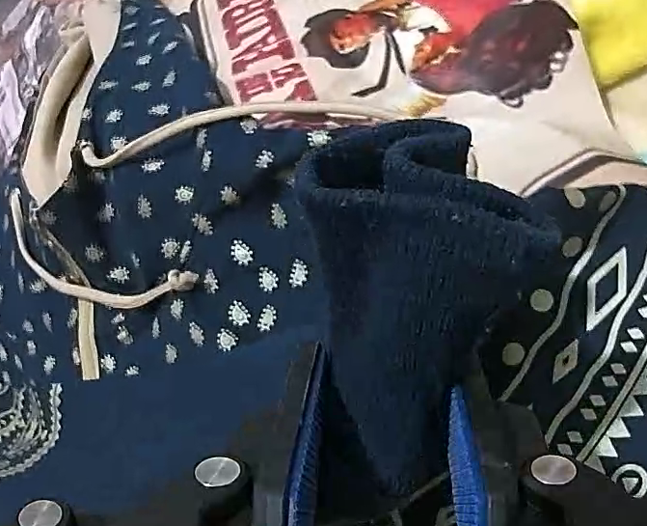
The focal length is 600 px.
Q: How far away from the viewer does the point at 478,17 sit, in inches? Roughly is fine.
A: 12 in.
Q: Range to the point at 112,524, in inches? Roughly is fine.
A: 3 in.
Q: In this picture, how far from the camera is the point at 474,41, in inches? Roughly is fine.
A: 12 in.
Q: Distance of the point at 263,304 from the lens, in inches? Roughly is fine.
A: 11 in.
Q: how far is it the point at 566,419 to the point at 263,304
Use inches. Roughly is fine.
A: 6 in.
Q: When you look at this picture and think about how far things are from the camera, which would you say is nearer, the point at 566,419 or the point at 163,293?
A: The point at 566,419.
